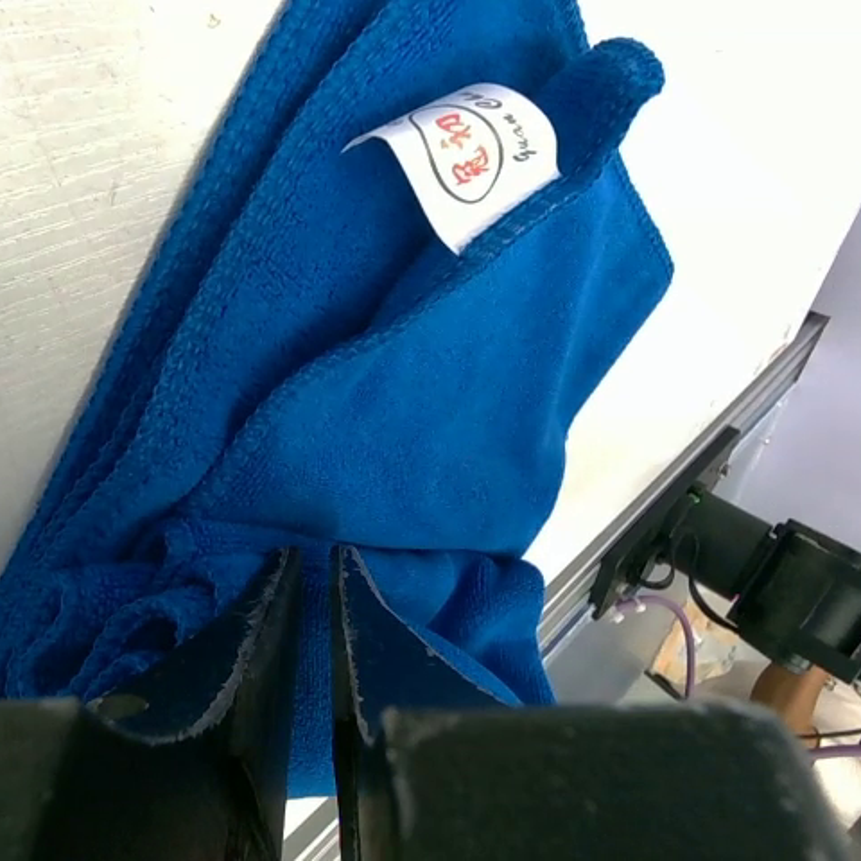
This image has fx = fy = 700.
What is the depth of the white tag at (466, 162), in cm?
12.0
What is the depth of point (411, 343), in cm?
15.5
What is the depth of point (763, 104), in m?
0.275
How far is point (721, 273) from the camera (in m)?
0.349
